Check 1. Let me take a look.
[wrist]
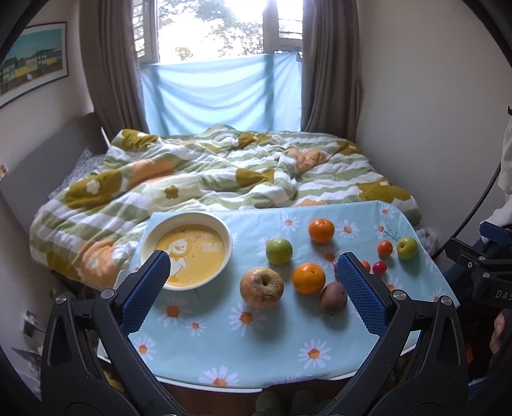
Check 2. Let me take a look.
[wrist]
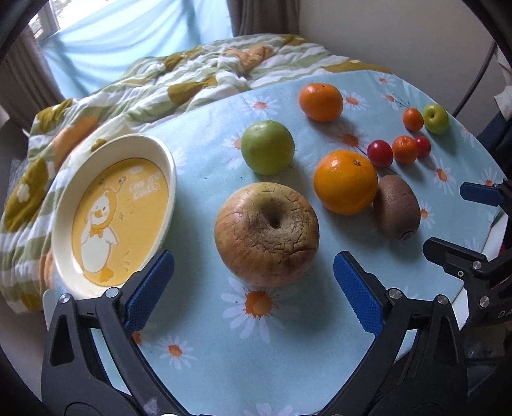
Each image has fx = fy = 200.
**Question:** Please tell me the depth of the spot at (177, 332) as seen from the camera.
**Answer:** 130 millimeters.

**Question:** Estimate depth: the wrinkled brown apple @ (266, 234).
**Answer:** 108 millimeters.

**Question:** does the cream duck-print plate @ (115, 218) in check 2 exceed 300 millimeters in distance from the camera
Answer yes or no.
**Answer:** No.

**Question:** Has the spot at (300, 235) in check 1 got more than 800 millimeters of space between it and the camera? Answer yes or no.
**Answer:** No.

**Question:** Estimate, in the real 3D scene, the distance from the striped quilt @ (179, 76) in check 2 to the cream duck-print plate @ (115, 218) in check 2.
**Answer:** 786 millimeters.

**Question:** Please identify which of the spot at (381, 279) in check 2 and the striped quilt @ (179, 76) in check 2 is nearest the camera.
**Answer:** The spot at (381, 279) in check 2.

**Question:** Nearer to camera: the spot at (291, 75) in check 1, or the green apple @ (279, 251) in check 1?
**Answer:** The green apple @ (279, 251) in check 1.

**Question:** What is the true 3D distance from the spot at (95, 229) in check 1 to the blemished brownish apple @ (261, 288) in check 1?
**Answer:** 782 millimeters.

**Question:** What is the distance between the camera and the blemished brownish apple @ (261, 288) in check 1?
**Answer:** 274 millimeters.

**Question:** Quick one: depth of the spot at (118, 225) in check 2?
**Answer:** 177 millimeters.

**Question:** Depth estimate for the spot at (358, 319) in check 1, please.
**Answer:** 261 millimeters.

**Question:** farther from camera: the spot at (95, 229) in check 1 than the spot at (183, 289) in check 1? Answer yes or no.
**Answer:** Yes.

